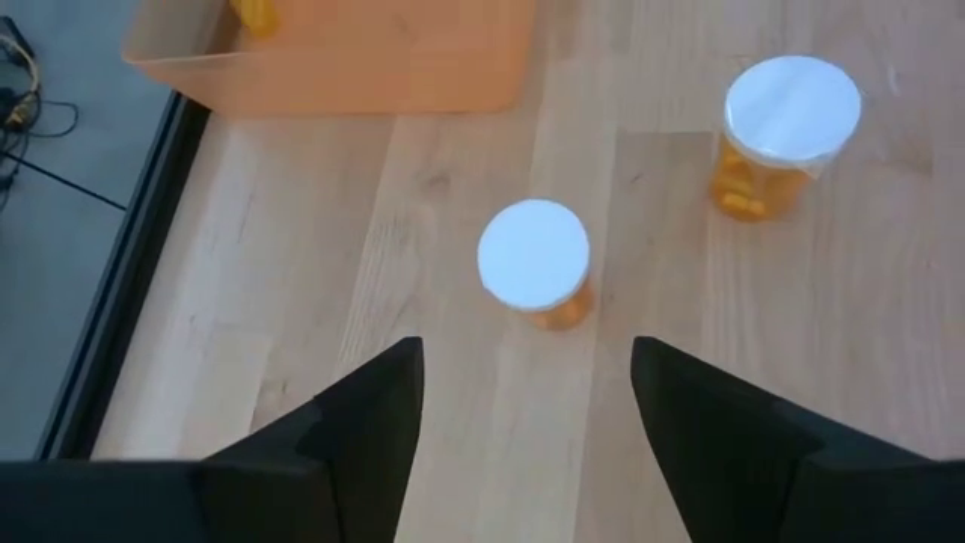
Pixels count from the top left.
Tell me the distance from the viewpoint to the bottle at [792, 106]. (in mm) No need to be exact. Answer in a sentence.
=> The camera is 179 mm from the bottle at [792, 106].
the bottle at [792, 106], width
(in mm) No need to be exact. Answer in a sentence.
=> My estimate is 44 mm.
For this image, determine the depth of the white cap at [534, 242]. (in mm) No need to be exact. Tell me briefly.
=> Around 191 mm.
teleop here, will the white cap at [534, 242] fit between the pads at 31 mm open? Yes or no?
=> no
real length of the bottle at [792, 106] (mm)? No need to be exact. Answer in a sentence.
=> I'd guess 73 mm.
